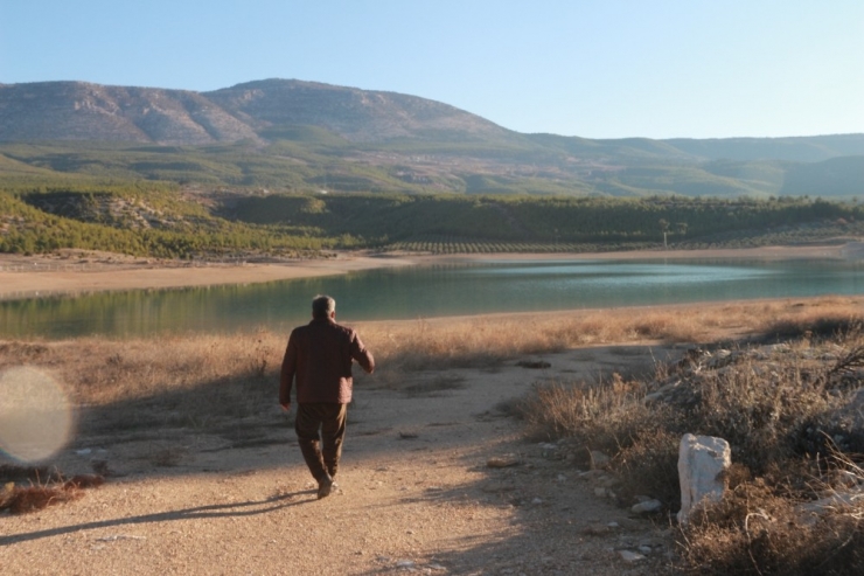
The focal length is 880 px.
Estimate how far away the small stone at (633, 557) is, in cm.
520.7
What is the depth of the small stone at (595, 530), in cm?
578.9
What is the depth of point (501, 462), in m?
7.816
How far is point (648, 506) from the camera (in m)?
6.094
